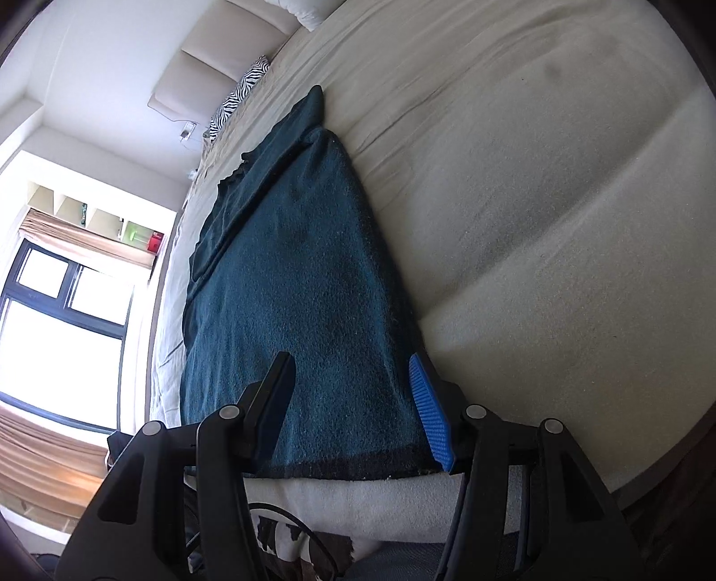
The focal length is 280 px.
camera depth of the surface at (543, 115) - 11.9 centimetres
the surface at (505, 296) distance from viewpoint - 12.2 centimetres
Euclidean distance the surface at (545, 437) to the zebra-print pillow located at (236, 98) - 186.4 centimetres
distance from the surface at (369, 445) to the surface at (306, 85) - 61.0 centimetres
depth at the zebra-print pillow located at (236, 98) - 128.1 centimetres
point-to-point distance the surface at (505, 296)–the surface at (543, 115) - 12.4 centimetres
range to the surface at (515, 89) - 13.6 centimetres
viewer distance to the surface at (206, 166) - 114.9 centimetres
